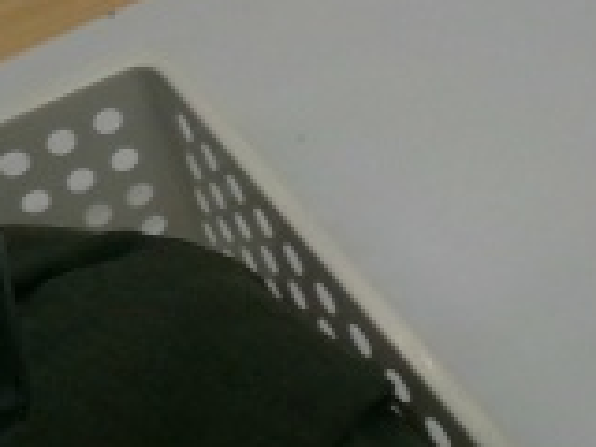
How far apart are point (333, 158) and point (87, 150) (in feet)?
0.375

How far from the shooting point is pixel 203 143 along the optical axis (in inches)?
9.65

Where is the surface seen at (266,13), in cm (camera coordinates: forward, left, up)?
(41.3, 1.5, 10.4)

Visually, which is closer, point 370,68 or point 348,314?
point 348,314

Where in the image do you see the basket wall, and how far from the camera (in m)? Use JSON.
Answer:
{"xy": [318, 262], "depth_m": 0.202}

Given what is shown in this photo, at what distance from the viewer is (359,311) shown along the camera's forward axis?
0.190 m

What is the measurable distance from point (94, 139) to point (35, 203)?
0.028 meters

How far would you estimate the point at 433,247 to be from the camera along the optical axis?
1.000 ft

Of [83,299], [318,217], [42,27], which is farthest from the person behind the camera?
[42,27]

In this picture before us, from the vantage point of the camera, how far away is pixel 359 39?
0.391m

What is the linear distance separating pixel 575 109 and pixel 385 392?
0.210 m

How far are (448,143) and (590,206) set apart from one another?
6.5 cm

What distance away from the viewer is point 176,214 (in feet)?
0.932

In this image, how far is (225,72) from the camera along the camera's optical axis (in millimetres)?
385

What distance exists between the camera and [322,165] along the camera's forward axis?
1.112ft

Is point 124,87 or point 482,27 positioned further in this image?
point 482,27

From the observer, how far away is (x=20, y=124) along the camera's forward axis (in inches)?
9.75

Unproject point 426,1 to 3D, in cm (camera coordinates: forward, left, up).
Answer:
(40.5, -6.4, 10.9)
